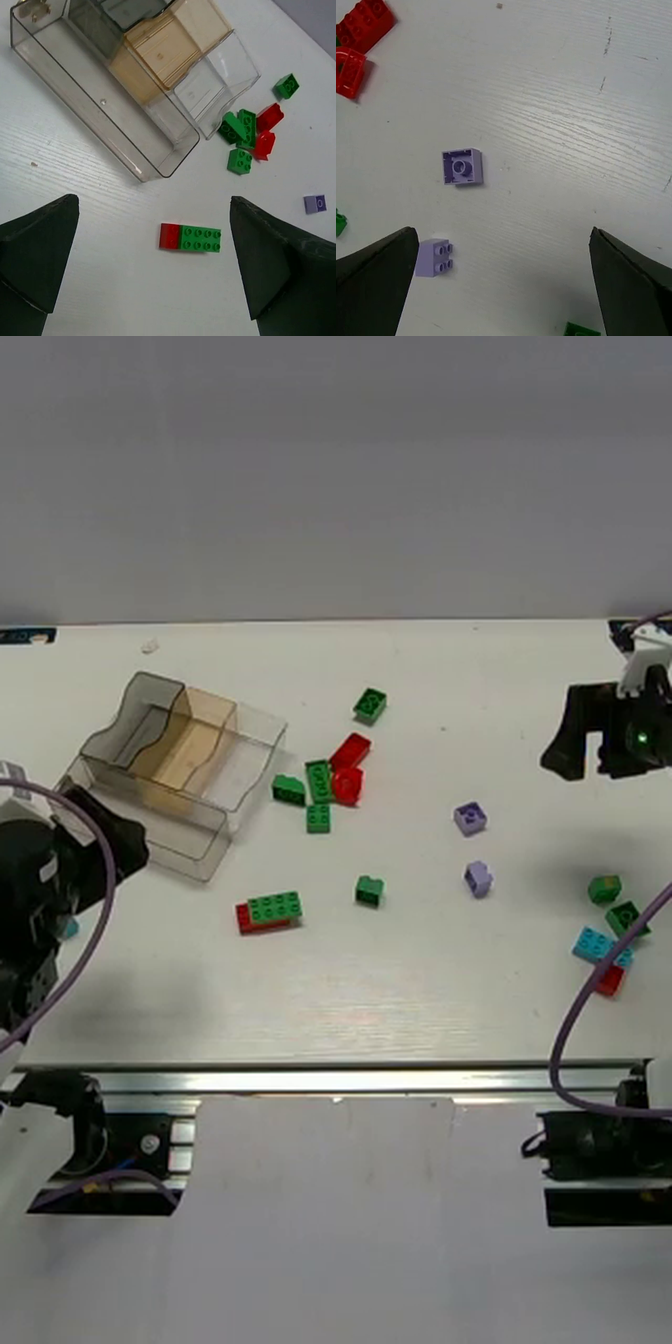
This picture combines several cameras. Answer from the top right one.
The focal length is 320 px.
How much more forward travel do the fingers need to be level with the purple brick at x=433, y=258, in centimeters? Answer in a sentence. To be level with the purple brick at x=433, y=258, the gripper must still advance 6.6 cm.
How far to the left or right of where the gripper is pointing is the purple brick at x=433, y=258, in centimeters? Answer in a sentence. The lateral offset of the purple brick at x=433, y=258 from the gripper fingertips is 7.2 cm to the left.
